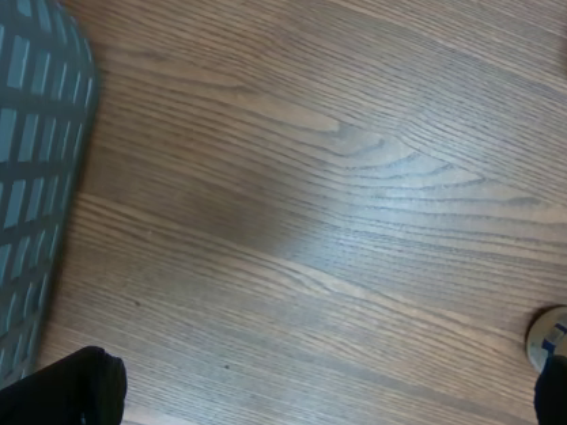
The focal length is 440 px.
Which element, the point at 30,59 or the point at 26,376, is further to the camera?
the point at 26,376

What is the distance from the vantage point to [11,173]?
0.237 metres

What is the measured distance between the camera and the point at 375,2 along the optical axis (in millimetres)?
349

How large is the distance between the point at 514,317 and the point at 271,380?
0.222 metres

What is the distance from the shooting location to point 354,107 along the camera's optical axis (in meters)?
0.357

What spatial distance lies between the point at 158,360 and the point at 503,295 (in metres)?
0.303

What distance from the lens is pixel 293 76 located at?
0.356 metres

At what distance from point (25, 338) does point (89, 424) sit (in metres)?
0.275

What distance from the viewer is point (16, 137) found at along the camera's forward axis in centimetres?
23.4

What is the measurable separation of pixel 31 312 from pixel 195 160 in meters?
0.158

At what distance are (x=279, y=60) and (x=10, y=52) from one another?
0.194 metres

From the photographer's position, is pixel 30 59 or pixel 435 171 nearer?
pixel 30 59

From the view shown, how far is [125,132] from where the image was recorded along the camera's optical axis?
0.361 m

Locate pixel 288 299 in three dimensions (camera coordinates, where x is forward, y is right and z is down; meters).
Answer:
(0.373, 0.005, 0.073)

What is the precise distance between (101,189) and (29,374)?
5.91 inches

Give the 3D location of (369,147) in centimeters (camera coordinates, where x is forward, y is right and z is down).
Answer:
(36.0, 7.1, -5.4)

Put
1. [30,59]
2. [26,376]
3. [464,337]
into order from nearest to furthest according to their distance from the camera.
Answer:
1. [30,59]
2. [26,376]
3. [464,337]

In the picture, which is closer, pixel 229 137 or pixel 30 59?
pixel 30 59

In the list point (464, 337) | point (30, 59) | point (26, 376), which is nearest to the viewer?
point (30, 59)

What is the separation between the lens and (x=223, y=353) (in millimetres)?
379

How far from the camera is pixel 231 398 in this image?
38.3cm

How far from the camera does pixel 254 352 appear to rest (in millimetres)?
378

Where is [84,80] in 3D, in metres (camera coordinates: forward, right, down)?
(0.307, -0.131, -0.088)
